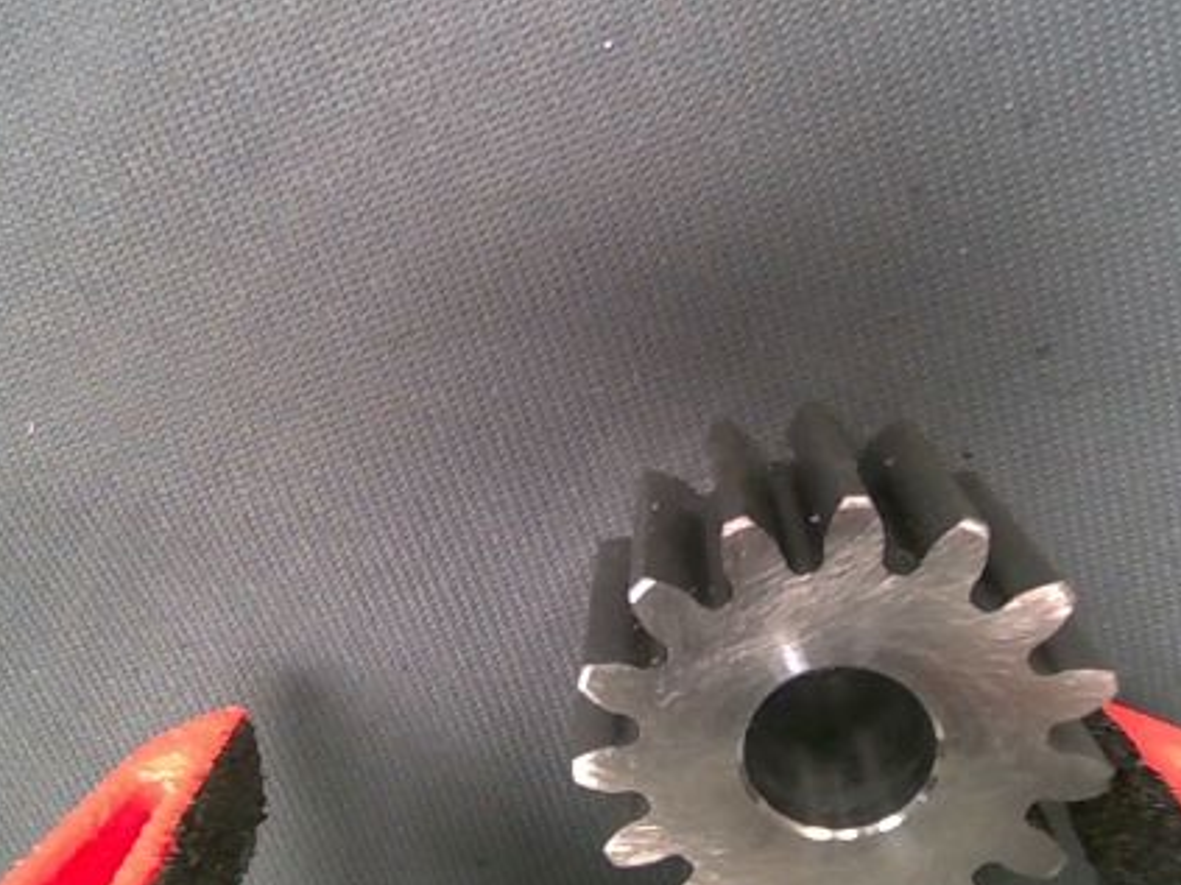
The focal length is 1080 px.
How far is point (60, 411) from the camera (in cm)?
10.5
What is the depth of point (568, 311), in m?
0.099
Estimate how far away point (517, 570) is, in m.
0.108
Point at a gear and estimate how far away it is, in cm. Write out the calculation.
Position in the image: (850, 741)
Opposite edges: (636, 516), (980, 867)
Size in pixels = √((980 − 636)² + (867 − 516)²) = 491 px
True size ≈ 3.9 cm
Distance = focal length × true size / size in pixels = 1080 × 3.9 / 491 = 8.6 cm
